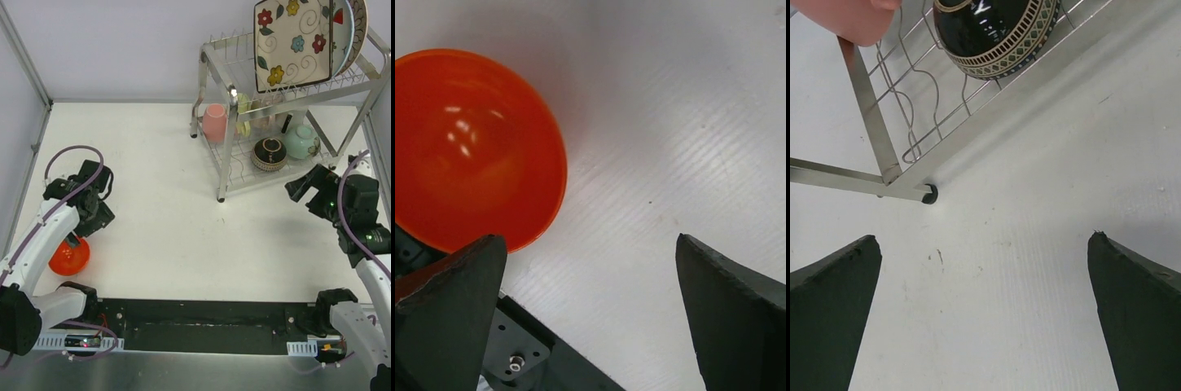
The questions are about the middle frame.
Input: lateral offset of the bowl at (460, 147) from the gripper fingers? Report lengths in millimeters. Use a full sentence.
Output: With respect to the gripper tips, the lateral displacement of the bowl at (460, 147) is 84 mm to the left.
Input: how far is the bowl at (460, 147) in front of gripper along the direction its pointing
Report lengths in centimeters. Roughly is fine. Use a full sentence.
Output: Along the tool axis, the bowl at (460, 147) sits beyond the tool tip by 8 cm.
